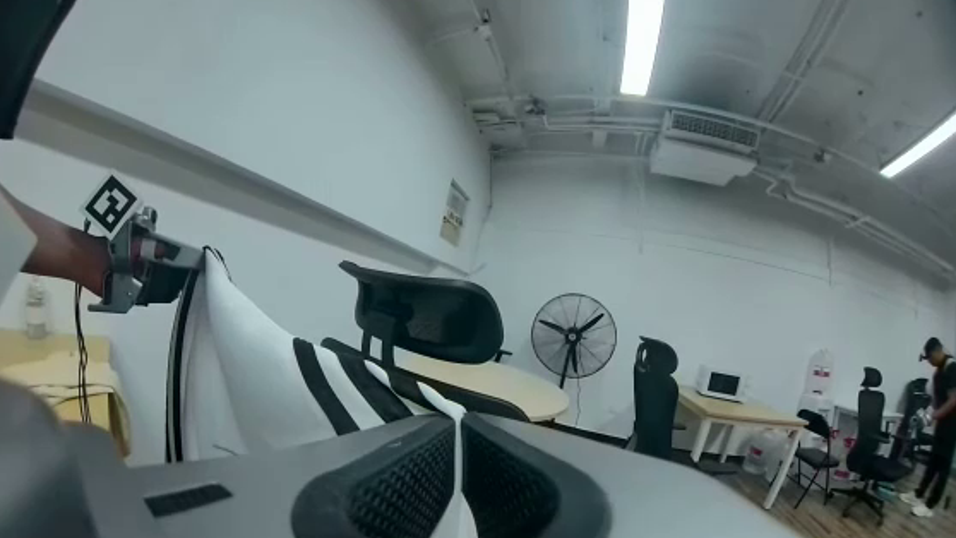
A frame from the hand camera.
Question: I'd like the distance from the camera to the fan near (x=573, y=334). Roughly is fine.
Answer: 227 cm

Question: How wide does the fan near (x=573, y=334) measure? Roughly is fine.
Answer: 82 cm

